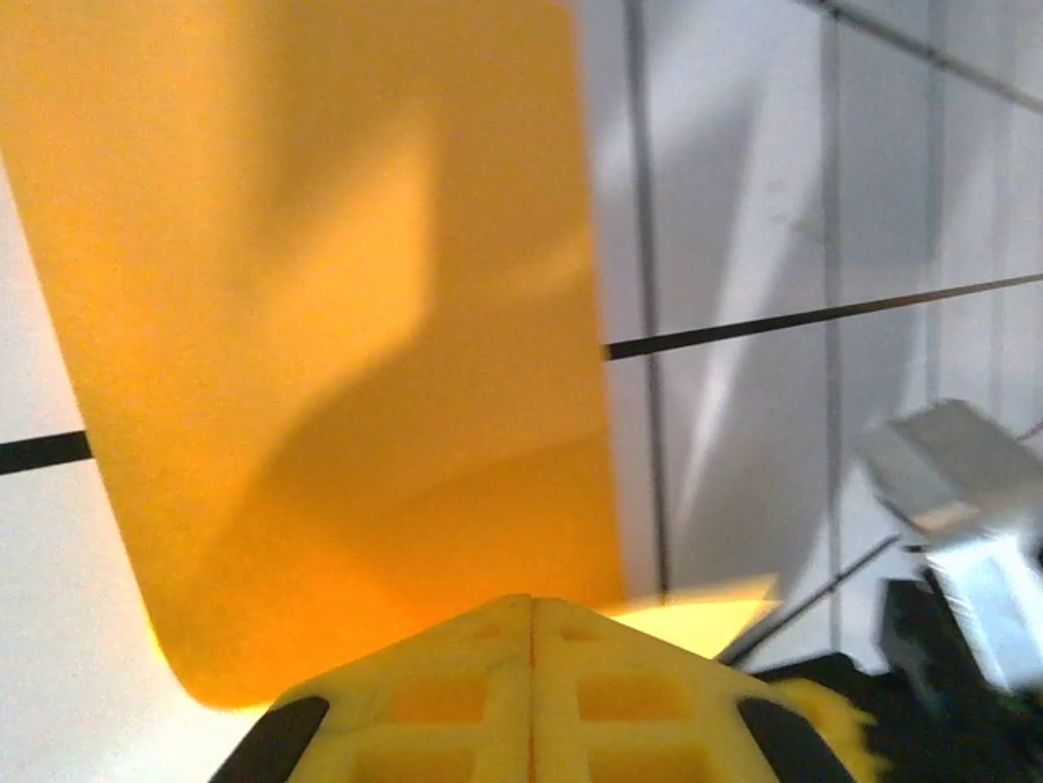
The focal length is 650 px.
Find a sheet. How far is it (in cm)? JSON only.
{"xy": [326, 327], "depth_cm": 10.6}
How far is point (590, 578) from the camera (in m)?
0.152
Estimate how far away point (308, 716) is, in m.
0.061
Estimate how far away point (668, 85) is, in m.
0.159
